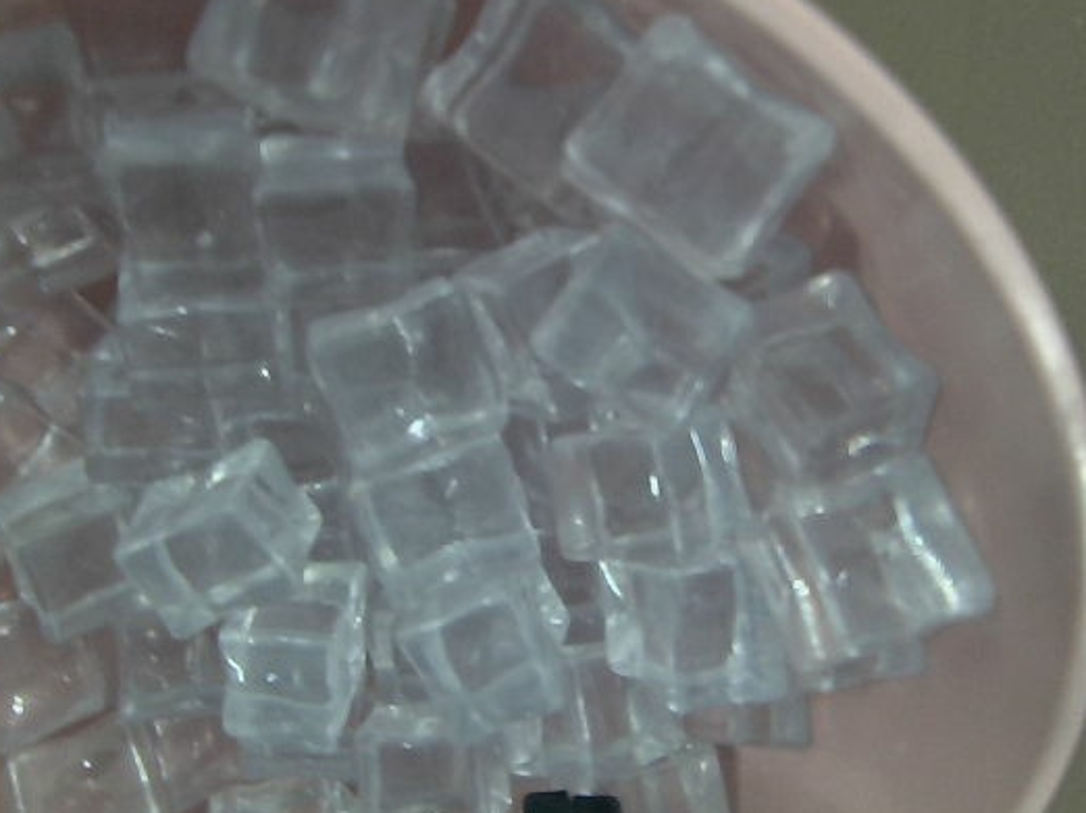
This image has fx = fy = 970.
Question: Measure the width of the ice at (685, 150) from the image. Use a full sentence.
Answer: Side to side, the width of the ice at (685, 150) is about 1.1 in.

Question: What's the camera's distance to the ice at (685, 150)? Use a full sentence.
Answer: In this image, the depth of the ice at (685, 150) is roughly 4.9 in.

